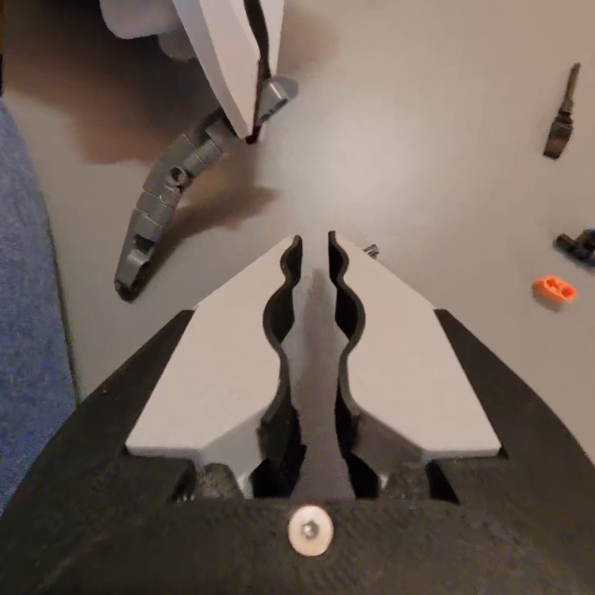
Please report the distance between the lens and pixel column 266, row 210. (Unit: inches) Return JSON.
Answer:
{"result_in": 6.8}
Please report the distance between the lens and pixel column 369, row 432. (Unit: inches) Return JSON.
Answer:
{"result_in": 2.8}
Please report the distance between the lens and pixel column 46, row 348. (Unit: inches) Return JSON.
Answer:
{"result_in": 5.6}
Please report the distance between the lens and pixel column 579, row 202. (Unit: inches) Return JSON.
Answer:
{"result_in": 6.9}
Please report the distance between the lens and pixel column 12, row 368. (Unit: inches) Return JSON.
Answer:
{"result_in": 5.0}
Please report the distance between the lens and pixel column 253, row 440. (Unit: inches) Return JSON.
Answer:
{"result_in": 2.8}
